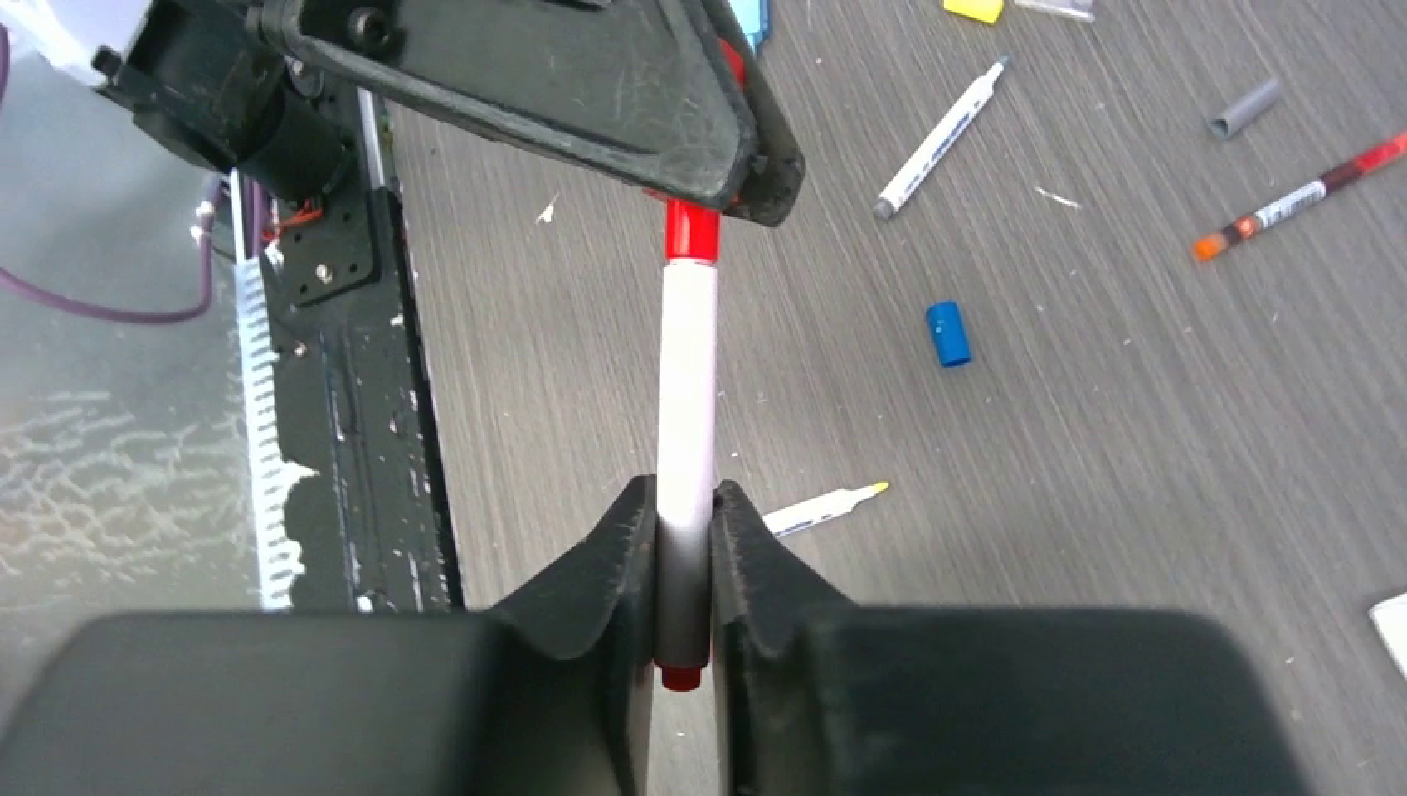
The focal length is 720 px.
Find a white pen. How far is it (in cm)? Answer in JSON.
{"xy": [979, 92], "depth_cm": 38.7}
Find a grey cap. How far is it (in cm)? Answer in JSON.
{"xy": [1263, 95], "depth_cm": 34.7}
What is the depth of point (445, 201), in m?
0.477
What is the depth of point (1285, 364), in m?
0.327
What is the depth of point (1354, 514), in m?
0.308
